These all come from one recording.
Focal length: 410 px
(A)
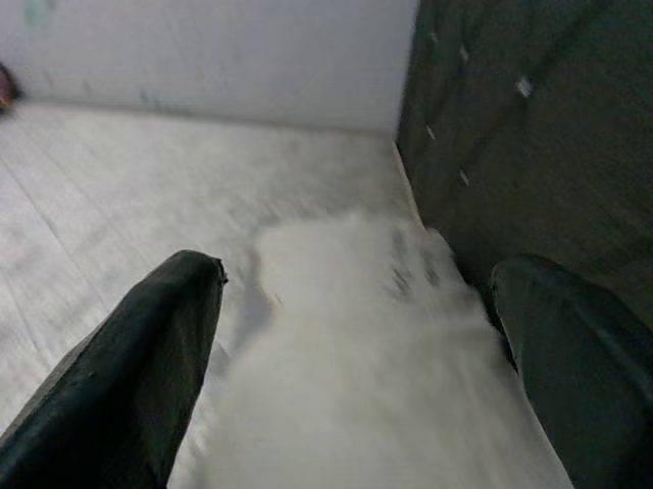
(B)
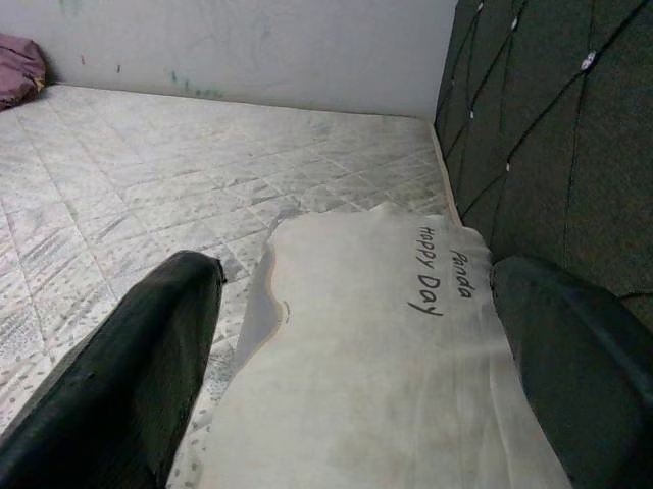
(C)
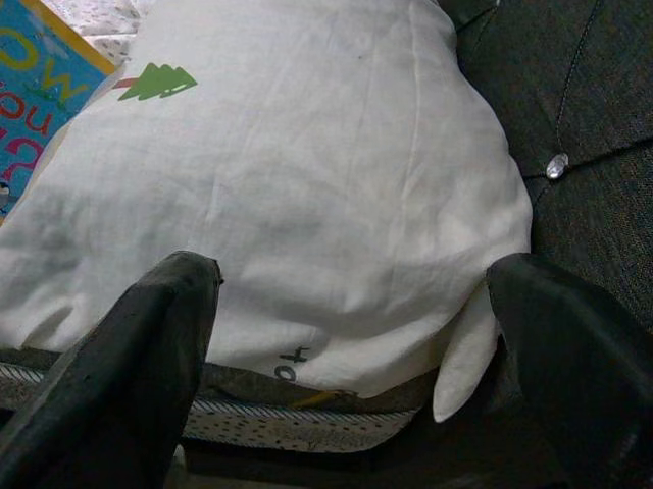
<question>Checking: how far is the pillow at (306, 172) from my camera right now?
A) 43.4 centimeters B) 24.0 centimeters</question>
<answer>B)</answer>
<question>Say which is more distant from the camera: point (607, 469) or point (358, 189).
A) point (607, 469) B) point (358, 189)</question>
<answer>B)</answer>
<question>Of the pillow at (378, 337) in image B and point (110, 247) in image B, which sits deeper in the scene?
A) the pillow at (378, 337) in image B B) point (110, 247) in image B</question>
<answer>B)</answer>
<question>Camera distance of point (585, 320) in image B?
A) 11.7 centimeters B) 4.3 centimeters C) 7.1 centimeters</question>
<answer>C)</answer>
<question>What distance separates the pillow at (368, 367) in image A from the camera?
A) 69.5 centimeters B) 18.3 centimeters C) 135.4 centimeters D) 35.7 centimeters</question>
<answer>D)</answer>
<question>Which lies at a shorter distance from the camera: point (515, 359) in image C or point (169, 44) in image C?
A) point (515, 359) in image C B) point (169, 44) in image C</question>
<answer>A)</answer>
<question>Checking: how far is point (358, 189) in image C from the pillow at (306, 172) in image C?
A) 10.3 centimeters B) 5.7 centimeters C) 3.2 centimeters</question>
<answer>C)</answer>
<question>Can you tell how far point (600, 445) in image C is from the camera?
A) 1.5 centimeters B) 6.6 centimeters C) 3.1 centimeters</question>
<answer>B)</answer>
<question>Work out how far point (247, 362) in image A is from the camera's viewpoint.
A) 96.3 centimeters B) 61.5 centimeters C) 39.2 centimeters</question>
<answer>C)</answer>
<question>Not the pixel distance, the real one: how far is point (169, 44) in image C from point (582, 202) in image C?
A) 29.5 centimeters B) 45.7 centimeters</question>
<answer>A)</answer>
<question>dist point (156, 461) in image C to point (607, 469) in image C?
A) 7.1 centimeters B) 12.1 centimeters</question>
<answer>A)</answer>
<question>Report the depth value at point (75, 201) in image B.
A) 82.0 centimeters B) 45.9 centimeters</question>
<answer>A)</answer>
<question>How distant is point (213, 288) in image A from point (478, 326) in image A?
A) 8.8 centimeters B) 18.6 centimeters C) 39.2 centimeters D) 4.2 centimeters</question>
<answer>C)</answer>
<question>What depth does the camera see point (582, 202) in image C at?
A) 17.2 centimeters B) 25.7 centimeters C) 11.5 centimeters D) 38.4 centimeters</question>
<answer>B)</answer>
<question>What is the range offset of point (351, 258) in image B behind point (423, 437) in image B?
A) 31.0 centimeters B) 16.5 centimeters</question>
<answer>B)</answer>
